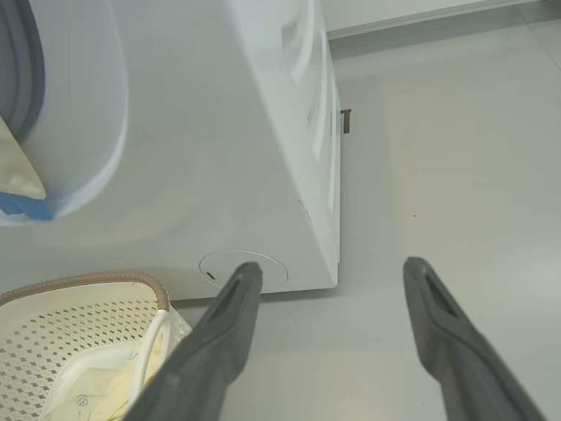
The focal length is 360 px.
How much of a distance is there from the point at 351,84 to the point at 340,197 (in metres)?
0.335

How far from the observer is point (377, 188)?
595mm

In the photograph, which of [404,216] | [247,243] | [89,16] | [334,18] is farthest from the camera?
[334,18]

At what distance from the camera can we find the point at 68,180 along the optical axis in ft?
1.257

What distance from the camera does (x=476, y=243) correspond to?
0.475m

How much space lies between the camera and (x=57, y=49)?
27.7cm

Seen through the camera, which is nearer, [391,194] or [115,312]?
[115,312]

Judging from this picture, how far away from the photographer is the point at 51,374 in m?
0.546

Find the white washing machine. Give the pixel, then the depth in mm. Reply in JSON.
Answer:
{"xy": [217, 144], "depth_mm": 298}

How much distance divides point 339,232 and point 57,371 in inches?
18.08

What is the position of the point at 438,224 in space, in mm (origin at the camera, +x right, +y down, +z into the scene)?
(237, 21, 514)

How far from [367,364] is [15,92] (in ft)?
1.425

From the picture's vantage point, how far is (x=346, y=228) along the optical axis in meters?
0.563

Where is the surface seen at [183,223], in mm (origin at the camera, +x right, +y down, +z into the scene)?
(-99, 13, 387)

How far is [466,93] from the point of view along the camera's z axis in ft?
2.217

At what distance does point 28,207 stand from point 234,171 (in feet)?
0.745

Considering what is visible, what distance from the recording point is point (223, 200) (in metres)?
0.352

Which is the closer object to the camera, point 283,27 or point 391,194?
point 283,27
